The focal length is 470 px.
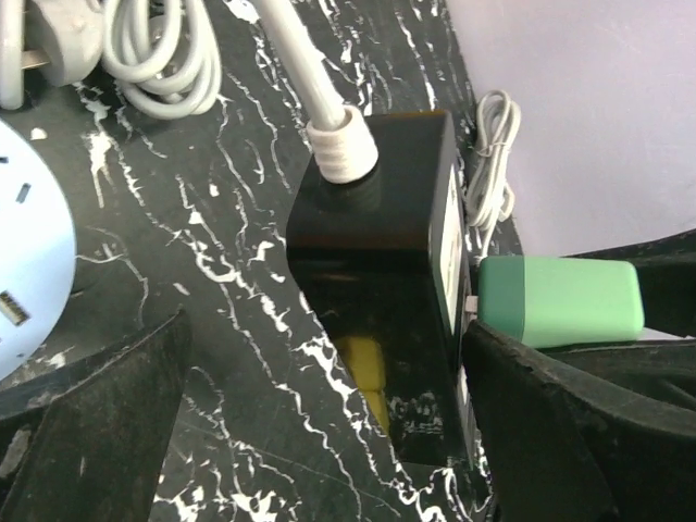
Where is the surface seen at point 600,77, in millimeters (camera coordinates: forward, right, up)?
(547, 289, 210)

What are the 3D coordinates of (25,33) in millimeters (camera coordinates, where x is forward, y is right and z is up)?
(165, -117, 83)

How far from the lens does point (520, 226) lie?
699 millimetres

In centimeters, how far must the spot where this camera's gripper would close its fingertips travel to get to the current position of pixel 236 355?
13.6

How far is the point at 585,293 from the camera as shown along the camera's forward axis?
141mm

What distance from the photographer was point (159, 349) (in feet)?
0.39

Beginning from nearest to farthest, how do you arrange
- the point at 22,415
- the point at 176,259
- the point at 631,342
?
the point at 22,415 < the point at 631,342 < the point at 176,259

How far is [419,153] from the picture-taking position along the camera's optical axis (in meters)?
0.10

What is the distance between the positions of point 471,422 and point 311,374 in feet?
0.55

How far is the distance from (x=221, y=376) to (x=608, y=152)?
1.796ft

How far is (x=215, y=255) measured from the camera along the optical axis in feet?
0.86

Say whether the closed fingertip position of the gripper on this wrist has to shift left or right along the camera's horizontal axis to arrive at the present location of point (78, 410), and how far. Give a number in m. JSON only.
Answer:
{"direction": "left", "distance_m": 0.039}

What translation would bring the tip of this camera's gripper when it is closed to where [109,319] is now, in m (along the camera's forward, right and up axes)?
(0.063, -0.102, -0.008)

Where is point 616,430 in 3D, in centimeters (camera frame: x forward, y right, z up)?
(6.8, 3.8, -2.4)

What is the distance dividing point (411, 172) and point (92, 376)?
0.08 metres

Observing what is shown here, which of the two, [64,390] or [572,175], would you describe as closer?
[64,390]

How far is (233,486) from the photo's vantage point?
25.7cm

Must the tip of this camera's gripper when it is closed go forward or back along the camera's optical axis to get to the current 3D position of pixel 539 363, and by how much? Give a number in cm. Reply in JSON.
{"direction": "back", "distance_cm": 4.8}

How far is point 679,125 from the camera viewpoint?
53.8 cm

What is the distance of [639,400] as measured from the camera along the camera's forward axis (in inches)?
3.28

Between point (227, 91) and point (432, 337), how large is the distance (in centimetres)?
22.3

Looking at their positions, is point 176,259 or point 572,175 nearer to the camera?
point 176,259

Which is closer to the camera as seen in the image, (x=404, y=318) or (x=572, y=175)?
(x=404, y=318)

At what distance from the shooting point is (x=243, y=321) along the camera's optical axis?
0.27 metres

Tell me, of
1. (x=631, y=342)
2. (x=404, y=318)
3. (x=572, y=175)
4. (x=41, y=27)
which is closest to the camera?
(x=404, y=318)

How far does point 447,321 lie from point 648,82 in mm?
558

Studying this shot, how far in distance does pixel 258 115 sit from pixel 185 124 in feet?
0.18
